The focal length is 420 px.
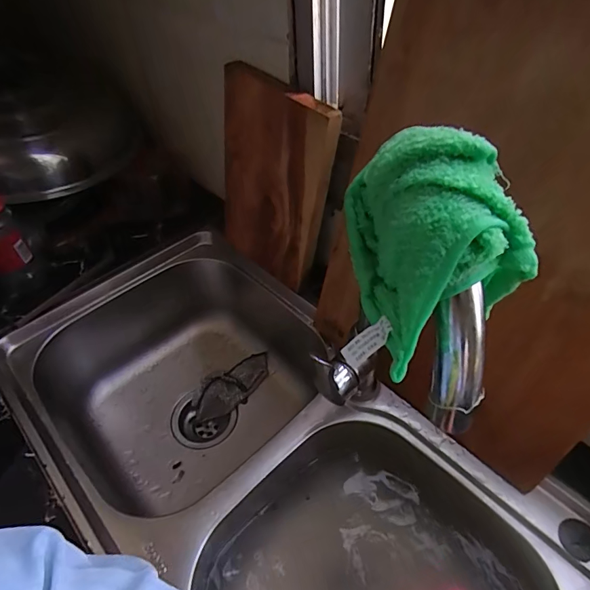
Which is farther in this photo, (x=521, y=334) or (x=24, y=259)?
(x=24, y=259)

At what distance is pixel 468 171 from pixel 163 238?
0.633m

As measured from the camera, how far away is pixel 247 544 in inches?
19.96

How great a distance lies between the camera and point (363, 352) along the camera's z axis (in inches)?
9.14

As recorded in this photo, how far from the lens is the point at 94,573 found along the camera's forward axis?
0.842 ft

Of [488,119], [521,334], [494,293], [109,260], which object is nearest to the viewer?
[494,293]

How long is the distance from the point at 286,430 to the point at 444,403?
13.16 inches

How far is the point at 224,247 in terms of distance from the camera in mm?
737

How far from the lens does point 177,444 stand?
681mm

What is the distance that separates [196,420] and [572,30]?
0.700 metres

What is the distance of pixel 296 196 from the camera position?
1.836ft

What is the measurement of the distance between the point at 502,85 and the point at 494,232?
0.746 feet

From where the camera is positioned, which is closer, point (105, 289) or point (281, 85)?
point (281, 85)

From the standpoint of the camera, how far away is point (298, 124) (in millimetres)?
497

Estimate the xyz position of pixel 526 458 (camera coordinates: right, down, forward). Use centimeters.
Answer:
(23.9, 16.8, 43.4)

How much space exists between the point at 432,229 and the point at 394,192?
0.036 m

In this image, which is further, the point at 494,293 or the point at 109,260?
the point at 109,260

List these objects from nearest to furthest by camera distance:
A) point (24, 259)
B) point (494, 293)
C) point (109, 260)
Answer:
point (494, 293)
point (24, 259)
point (109, 260)

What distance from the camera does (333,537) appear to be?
50.6cm

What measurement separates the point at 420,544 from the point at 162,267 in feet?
1.810

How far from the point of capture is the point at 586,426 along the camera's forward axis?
38.2 centimetres

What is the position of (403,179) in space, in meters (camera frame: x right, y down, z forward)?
(0.054, -0.058, 0.211)

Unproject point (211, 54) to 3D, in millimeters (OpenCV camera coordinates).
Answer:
(-158, -458, 803)
